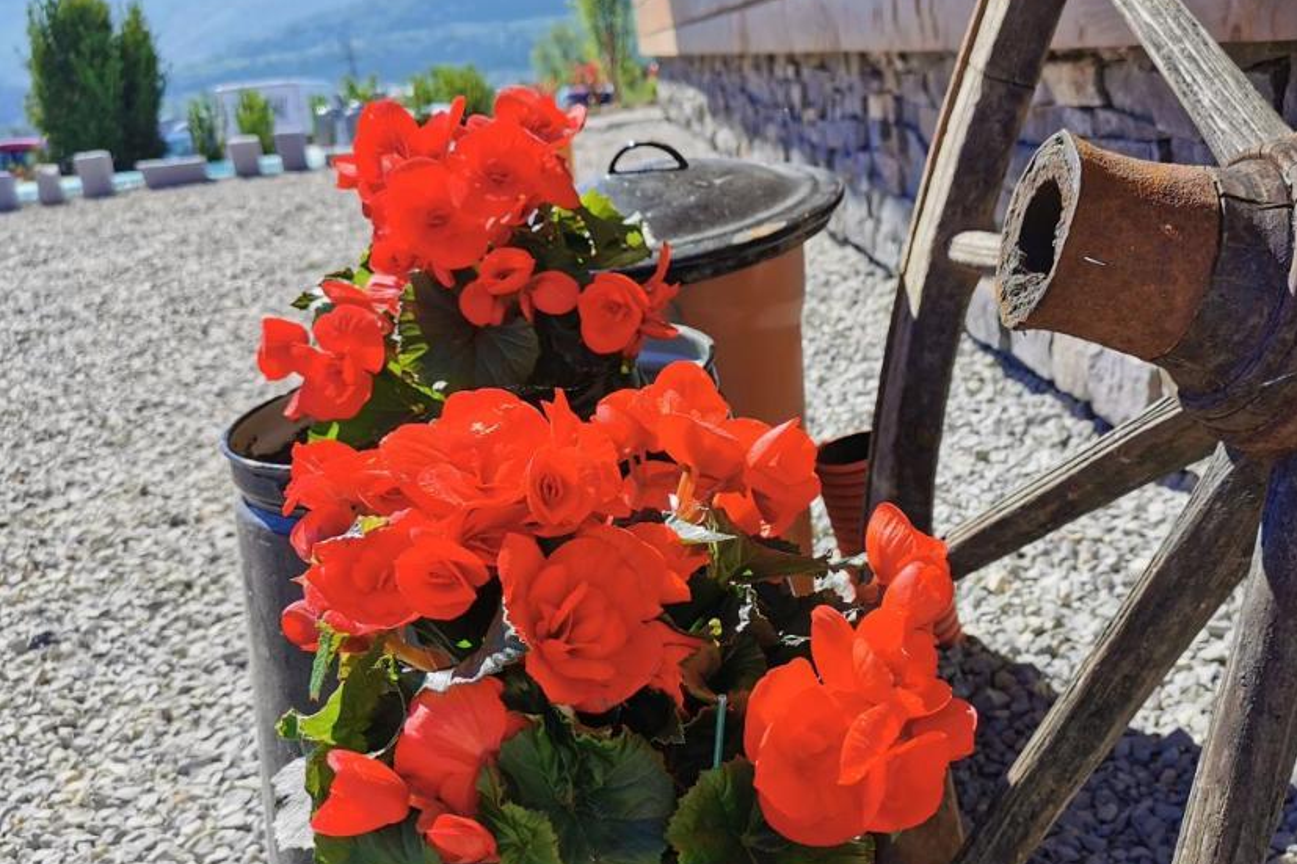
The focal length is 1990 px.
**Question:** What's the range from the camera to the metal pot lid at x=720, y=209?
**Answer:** 6 ft

